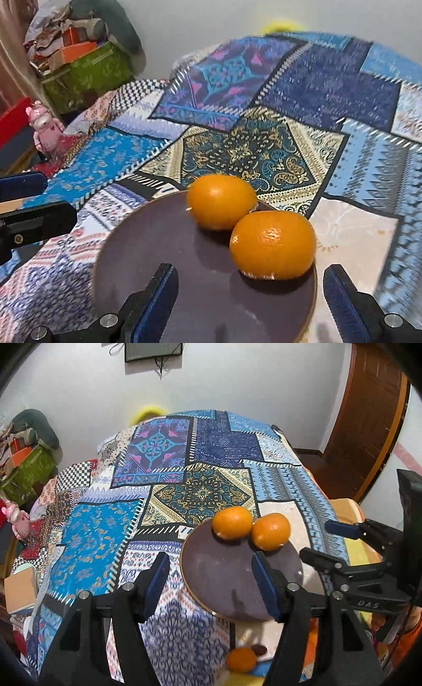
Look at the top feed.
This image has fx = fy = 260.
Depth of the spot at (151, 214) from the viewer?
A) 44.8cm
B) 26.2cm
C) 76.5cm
B
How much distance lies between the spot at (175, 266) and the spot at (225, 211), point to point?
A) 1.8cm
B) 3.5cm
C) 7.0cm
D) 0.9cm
C
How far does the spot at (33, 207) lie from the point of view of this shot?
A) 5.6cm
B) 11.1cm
B
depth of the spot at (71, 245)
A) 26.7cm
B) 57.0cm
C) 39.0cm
A
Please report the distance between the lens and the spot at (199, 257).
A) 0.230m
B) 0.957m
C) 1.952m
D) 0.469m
A
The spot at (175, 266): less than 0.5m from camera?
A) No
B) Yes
B
